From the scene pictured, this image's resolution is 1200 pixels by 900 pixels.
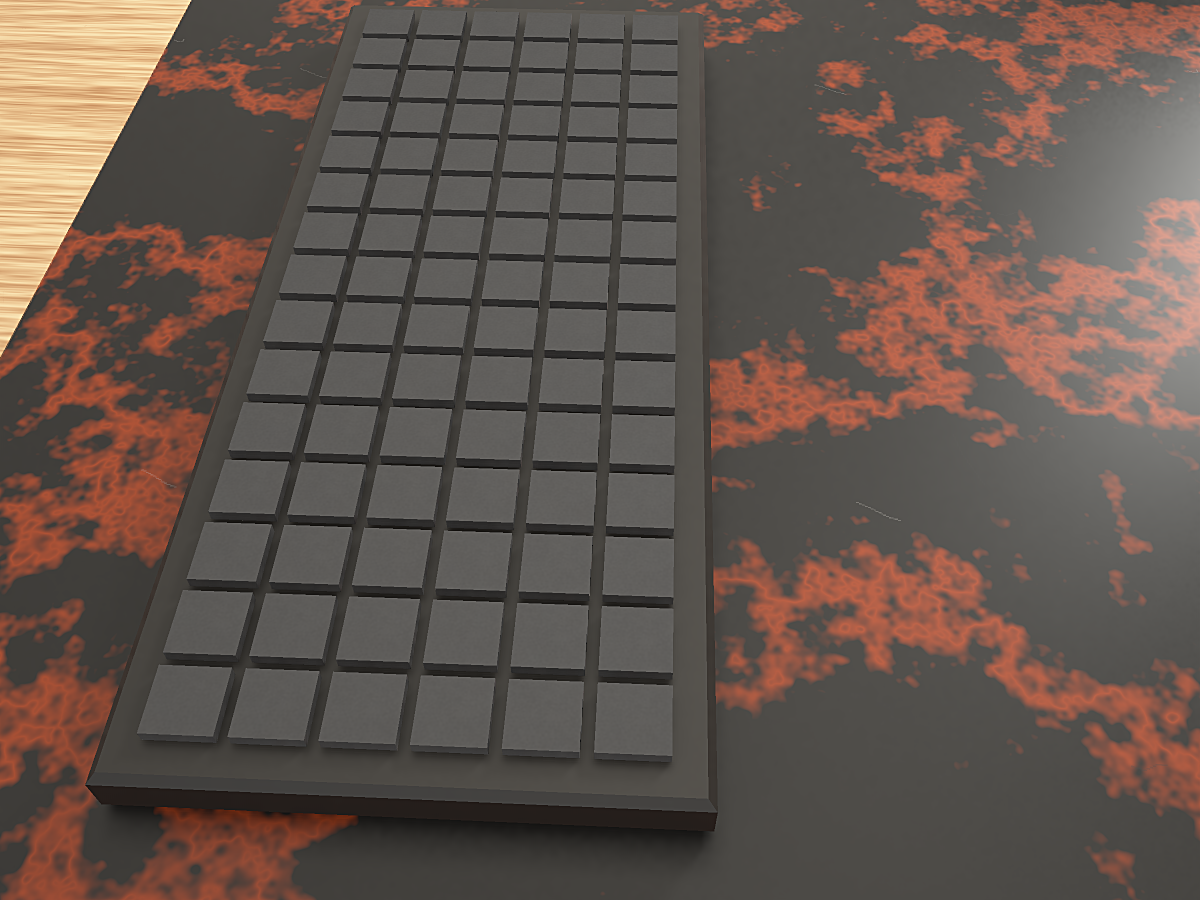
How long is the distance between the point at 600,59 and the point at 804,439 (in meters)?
0.166

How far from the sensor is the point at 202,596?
0.262 metres

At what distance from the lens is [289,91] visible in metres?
0.417

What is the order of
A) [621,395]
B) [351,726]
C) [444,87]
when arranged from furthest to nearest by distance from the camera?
[444,87], [621,395], [351,726]

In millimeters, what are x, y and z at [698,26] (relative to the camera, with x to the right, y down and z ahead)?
(35, -152, 417)

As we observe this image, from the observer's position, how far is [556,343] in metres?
0.312

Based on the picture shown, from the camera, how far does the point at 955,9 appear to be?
45.0 centimetres

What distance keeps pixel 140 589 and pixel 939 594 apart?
194mm

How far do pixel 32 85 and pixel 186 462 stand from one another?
61.97 inches

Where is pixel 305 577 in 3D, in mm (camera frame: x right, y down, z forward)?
(-67, 29, 265)

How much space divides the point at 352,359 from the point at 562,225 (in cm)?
7.7

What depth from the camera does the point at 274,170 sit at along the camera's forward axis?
0.388 m

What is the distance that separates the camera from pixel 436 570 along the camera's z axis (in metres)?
0.270

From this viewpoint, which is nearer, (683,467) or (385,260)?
(683,467)

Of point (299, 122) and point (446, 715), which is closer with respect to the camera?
point (446, 715)

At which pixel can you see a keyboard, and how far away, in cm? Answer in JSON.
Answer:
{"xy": [457, 452], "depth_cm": 28.8}

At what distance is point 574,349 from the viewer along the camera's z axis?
311 mm

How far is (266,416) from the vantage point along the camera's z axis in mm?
296
